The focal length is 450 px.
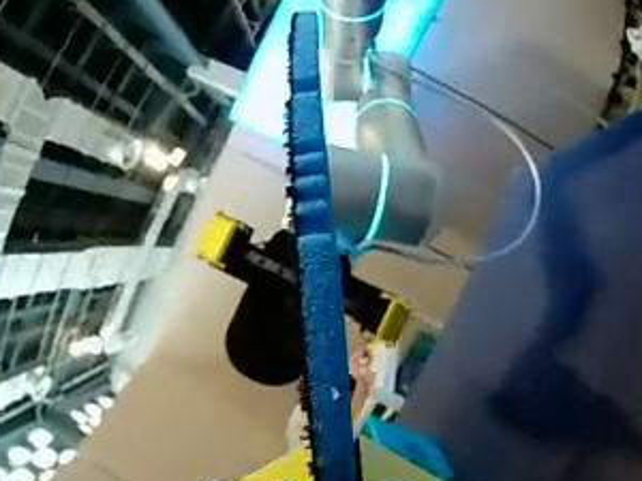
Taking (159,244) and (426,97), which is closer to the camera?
(426,97)

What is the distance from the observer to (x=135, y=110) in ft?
22.477

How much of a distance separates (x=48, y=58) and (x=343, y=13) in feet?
19.376

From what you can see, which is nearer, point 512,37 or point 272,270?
point 272,270

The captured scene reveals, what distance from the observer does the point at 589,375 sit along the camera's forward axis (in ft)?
1.417

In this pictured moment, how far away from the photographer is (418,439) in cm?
71.5

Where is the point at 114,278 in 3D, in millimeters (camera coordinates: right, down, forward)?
(-3554, 622, 7195)

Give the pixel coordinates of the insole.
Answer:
(313, 257)

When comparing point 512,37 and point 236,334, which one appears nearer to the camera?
point 236,334

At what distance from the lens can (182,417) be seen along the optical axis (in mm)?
2568

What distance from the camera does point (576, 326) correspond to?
51.1cm

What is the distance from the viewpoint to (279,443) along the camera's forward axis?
8.841 feet

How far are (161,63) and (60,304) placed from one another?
4351 millimetres

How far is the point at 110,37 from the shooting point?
556.4 centimetres

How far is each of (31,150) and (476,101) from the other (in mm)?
4954

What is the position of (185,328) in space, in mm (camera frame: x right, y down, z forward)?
(-841, 532, 2668)

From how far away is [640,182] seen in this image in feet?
1.630

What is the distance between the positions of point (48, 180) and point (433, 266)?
18.374 ft
